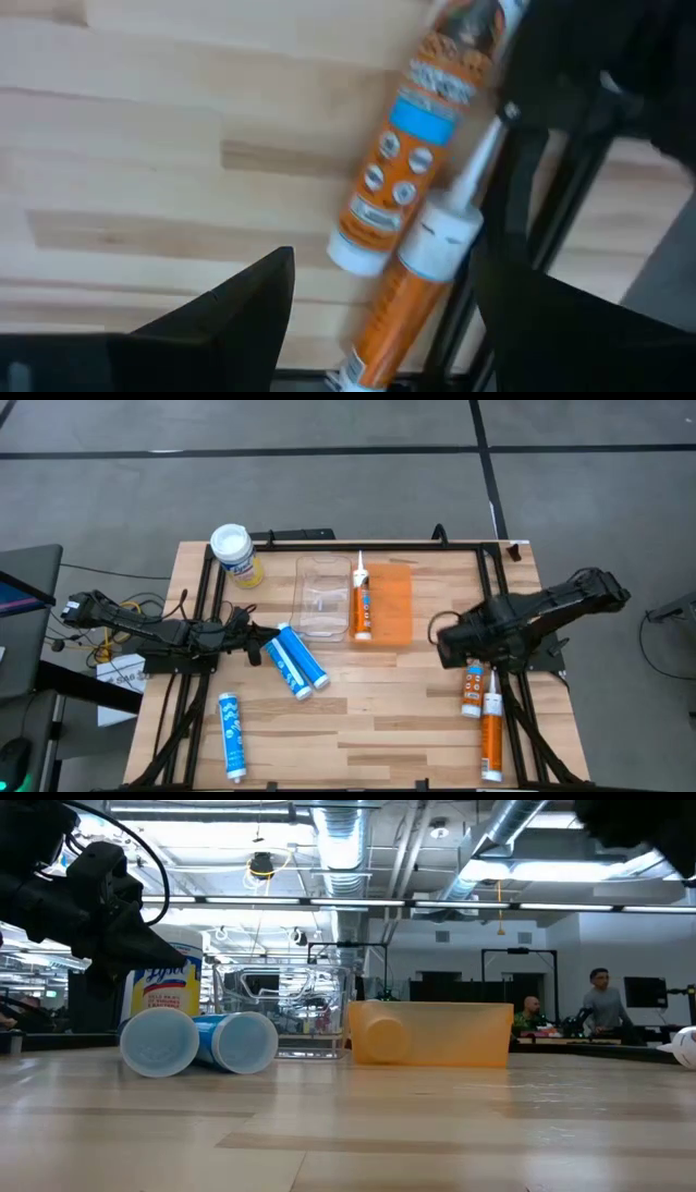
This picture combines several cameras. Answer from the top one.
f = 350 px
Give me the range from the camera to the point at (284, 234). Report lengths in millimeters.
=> Maybe 308 millimeters.
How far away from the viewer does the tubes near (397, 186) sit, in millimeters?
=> It's about 237 millimeters away.
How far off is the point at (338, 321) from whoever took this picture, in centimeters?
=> 36.7 centimeters from the camera.
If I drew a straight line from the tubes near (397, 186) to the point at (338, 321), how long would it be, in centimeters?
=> Estimated: 19.5 centimeters.
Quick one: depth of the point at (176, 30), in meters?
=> Roughly 0.223 meters.
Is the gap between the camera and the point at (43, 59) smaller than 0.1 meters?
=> nope
